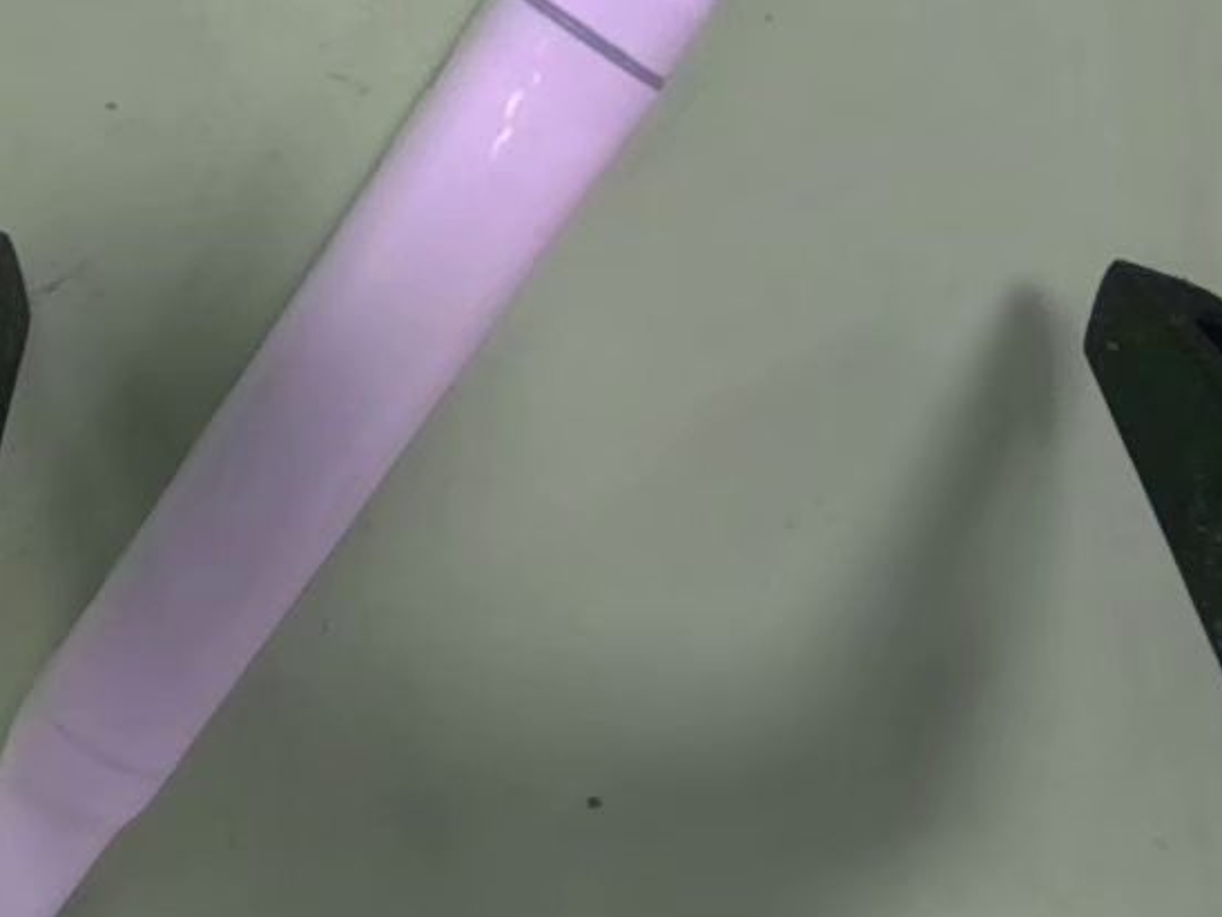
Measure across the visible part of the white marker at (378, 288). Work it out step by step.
Physical span ≈ 1.5 cm
Edges: (324, 251), (472, 352)
Apparent span = √((472 - 324)² + (352 - 251)²) = 179 px
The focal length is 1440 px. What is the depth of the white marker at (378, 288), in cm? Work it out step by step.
Distance from the camera = focal length · physical span / apparent span = 1440 · 1.5 / 179 = 12.1 cm
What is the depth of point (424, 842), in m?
0.160
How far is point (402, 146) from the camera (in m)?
0.123
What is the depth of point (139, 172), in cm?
13.5
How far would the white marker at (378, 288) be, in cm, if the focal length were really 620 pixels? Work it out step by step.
Distance from the camera = focal length · physical span / apparent span = 620 · 1.5 / 179 = 5.2 cm
